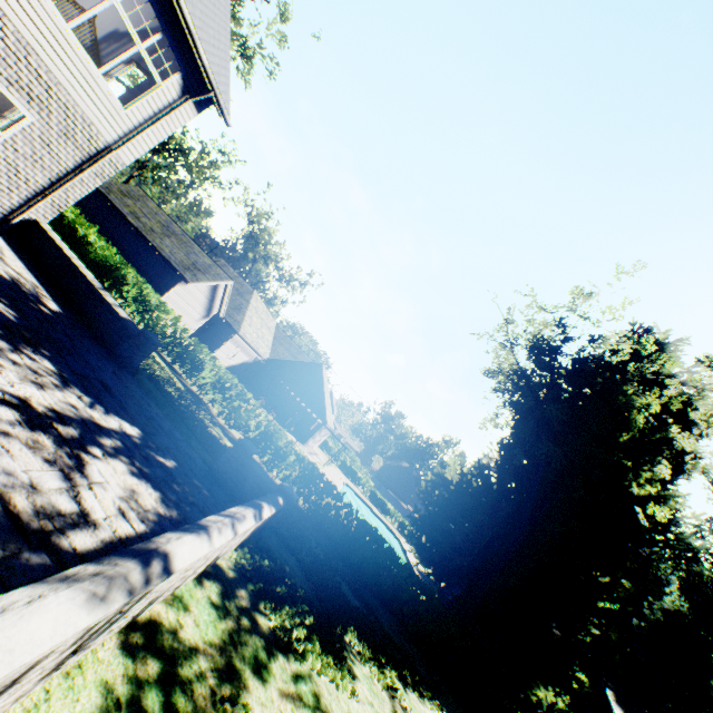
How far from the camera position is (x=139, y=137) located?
9945 mm

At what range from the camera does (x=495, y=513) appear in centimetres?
2239

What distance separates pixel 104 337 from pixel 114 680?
25.5ft

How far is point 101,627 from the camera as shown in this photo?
2.55 metres

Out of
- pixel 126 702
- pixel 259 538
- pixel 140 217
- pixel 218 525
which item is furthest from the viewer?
pixel 140 217

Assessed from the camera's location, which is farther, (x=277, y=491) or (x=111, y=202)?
(x=111, y=202)

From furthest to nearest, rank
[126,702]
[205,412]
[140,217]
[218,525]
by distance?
1. [140,217]
2. [205,412]
3. [218,525]
4. [126,702]

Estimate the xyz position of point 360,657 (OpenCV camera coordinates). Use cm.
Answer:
(7, 577, 682)

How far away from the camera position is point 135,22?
38.4 ft

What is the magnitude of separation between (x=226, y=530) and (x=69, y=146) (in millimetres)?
10462

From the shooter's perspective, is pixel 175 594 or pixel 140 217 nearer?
pixel 175 594

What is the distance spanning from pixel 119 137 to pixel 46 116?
165 centimetres

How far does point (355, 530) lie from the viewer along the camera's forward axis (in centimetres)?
1542

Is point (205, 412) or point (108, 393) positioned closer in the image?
point (108, 393)

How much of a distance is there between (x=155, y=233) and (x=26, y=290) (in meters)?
19.2

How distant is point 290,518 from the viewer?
13594mm

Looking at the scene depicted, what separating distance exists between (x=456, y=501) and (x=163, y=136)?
23.4 meters

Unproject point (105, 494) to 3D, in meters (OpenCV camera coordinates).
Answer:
(-3.11, 1.70, 4.41)

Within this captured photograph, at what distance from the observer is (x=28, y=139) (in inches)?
328

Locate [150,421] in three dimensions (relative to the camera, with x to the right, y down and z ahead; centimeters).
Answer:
(-423, 134, 733)

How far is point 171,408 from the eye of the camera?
30.2ft

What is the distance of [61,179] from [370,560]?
54.6ft

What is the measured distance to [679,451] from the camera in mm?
21453
